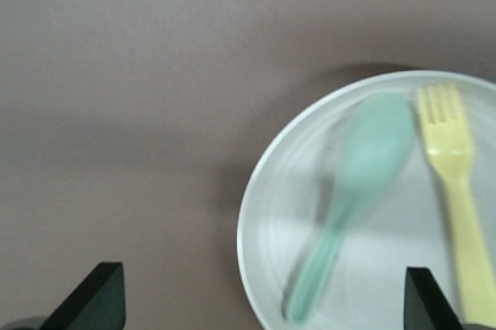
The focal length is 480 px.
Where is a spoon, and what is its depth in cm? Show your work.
Location: (379, 133)
Edges: (295, 324), (398, 93)
Span in the image = √((398 − 295)² + (324 − 93)²) = 253 px
Real span ≈ 15.5 cm
Depth = focal length × real span / span in the image = 480 × 15.5 / 253 = 29.4 cm
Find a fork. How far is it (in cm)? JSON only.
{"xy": [442, 111], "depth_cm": 27.2}
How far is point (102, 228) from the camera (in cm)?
29.9
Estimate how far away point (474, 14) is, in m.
0.273
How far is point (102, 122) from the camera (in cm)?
28.7
